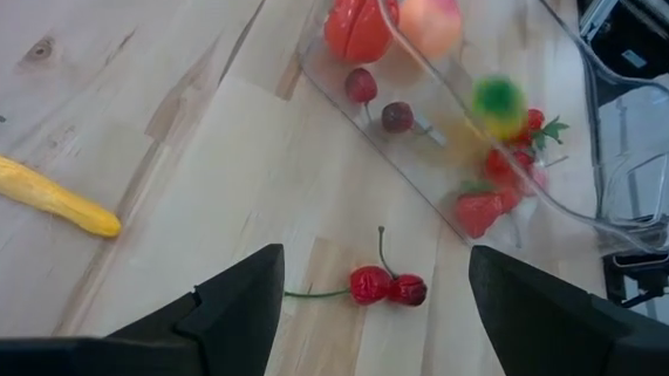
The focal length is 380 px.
Seen from the camera, which is farther off, pixel (623,70) or pixel (355,154)?
A: pixel (623,70) B: pixel (355,154)
A
Which would the camera see as farther away: pixel (615,327) or pixel (268,180)?
A: pixel (615,327) B: pixel (268,180)
B
distance from camera to pixel (444,209)?
A: 13.8 centimetres B: 27.9 centimetres
B
Determine whether pixel (386,257) is located at a distance greater than 40 centimetres from the camera.
A: No B: Yes
A
How far does pixel (305,243) lie from the point of view of this shot?
A: 11.7 centimetres B: 22.5 centimetres
B
Judging from the image, how far is pixel (355,154) from pixel (623,70)?
A: 36.6 centimetres B: 107.8 centimetres C: 62.8 centimetres D: 21.3 centimetres
C
